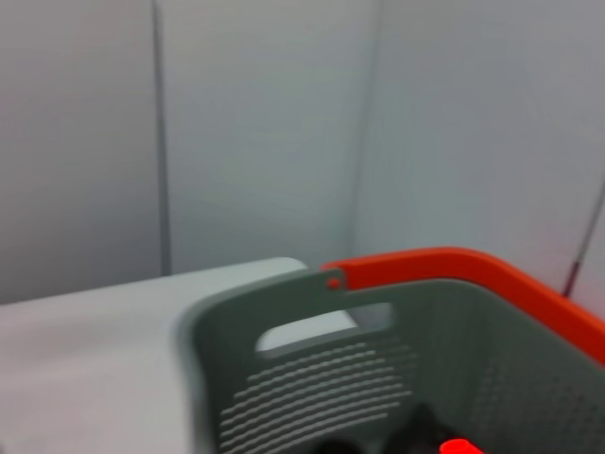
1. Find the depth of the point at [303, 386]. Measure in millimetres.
Around 432 mm
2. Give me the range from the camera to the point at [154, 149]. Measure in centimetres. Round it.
Around 73 cm
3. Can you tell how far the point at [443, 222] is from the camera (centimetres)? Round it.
Around 61 cm
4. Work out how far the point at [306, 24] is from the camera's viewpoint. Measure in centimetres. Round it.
Around 71 cm
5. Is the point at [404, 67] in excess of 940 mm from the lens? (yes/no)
No
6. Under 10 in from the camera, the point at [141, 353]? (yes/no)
No
